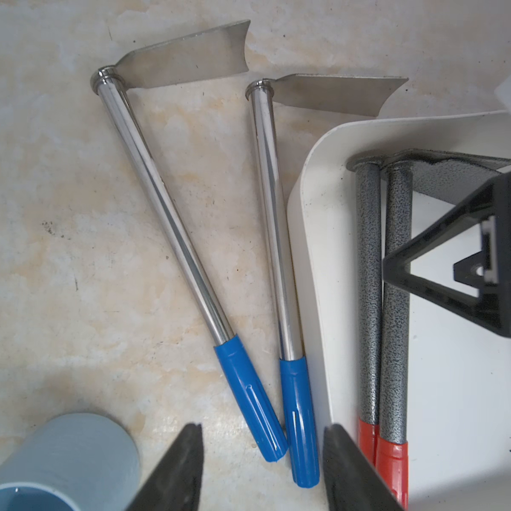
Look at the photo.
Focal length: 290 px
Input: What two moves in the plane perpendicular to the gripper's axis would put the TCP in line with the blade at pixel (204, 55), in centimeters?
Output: Aligning the claw with the blade at pixel (204, 55) in the tool frame takes 4.1 centimeters to the left and 12.7 centimeters up.
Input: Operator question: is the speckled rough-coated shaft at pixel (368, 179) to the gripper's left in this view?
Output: no
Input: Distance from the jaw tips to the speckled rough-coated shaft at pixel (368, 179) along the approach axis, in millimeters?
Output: Around 197 millimeters to go.
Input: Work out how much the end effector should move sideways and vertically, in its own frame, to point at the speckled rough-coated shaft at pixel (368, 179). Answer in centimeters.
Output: It's 10.5 centimeters to the right and 3.5 centimeters up in the gripper's frame.
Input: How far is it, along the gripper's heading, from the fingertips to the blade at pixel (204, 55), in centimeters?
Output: 23.8 centimeters forward.
